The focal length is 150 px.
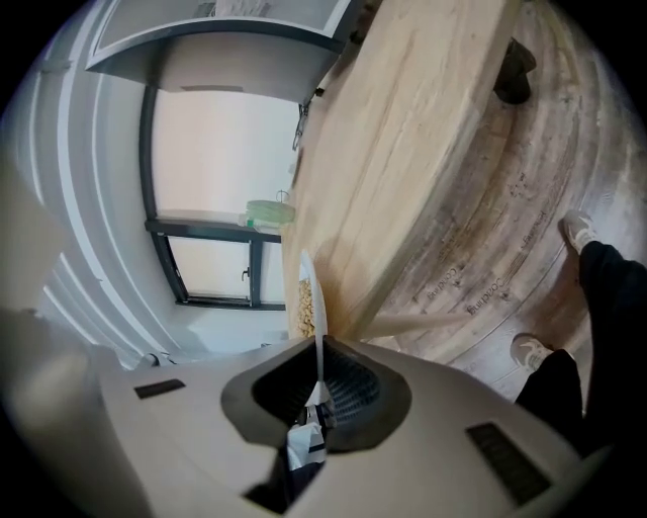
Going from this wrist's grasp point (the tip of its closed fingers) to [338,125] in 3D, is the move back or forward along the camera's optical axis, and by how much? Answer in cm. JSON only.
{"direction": "forward", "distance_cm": 6.3}

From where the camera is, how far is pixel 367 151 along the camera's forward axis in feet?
0.355

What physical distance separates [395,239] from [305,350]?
87 mm

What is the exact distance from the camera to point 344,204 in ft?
0.463

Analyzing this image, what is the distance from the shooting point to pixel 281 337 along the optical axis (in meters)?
1.538

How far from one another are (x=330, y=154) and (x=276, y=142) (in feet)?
2.755

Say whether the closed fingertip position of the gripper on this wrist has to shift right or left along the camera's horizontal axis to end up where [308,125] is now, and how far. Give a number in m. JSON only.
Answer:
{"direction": "left", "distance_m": 0.038}

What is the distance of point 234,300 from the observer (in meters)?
1.420

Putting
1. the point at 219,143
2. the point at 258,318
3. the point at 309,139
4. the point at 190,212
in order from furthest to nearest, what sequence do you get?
the point at 258,318
the point at 190,212
the point at 219,143
the point at 309,139

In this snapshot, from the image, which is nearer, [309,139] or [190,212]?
[309,139]

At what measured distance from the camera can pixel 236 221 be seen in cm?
101.0

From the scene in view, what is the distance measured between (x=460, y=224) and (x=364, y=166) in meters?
0.743

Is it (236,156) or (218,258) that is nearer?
(236,156)

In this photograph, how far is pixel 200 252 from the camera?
3.403 ft

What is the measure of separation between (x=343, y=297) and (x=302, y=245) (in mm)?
174

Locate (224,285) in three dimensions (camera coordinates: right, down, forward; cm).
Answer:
(-94.1, 24.4, 130.6)

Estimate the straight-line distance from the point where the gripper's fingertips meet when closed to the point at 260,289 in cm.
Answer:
145.1

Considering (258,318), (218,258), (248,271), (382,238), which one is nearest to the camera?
(382,238)

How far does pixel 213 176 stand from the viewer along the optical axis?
77.8cm

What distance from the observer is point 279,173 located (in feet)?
2.886

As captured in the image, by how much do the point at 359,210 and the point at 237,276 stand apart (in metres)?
1.437

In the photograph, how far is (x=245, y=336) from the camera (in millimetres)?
1371

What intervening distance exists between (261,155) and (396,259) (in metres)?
1.032

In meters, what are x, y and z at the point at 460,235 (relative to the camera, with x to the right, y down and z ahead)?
(0.621, -0.114, 0.552)

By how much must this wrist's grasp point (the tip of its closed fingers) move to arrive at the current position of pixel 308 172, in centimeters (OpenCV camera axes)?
(-2.4, -23.8, 18.9)

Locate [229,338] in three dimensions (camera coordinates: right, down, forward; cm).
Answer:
(-96.5, 80.8, 133.7)

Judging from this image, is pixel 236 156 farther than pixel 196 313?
No
